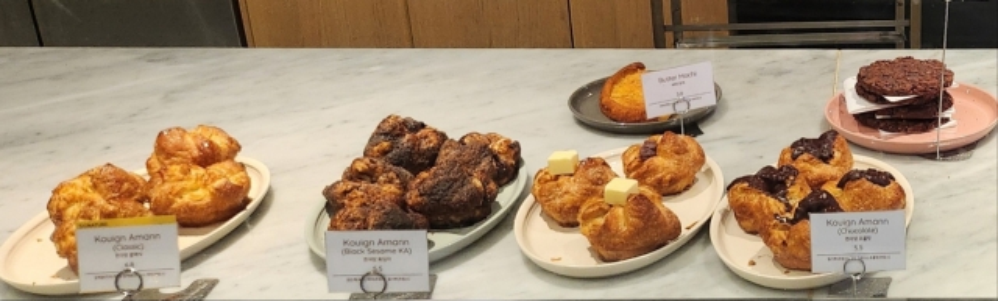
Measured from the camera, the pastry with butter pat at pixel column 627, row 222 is 1.5m away.
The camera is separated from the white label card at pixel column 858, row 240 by 1.4m.
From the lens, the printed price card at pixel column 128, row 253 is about 1.5m away.
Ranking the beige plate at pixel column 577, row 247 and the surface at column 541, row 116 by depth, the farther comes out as the surface at column 541, row 116.
